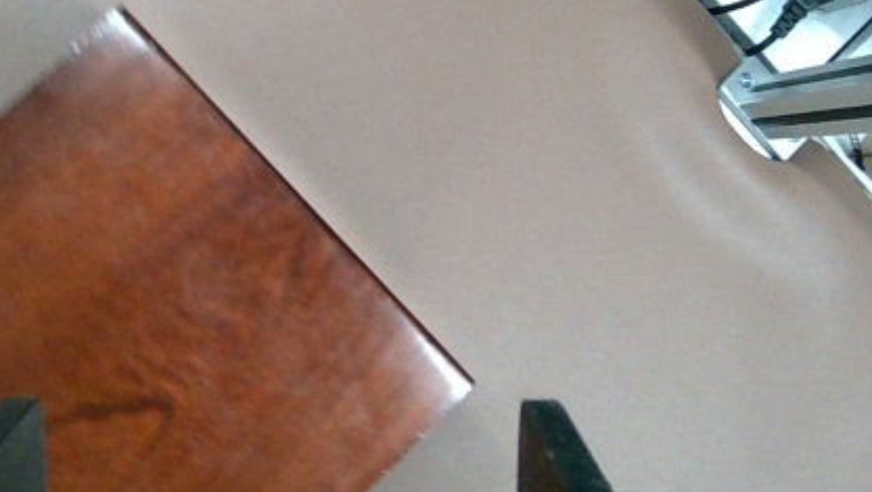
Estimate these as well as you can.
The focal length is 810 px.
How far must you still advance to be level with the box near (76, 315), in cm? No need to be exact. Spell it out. Twenty-two centimetres
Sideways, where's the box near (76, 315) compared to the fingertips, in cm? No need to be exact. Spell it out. Eleven centimetres left
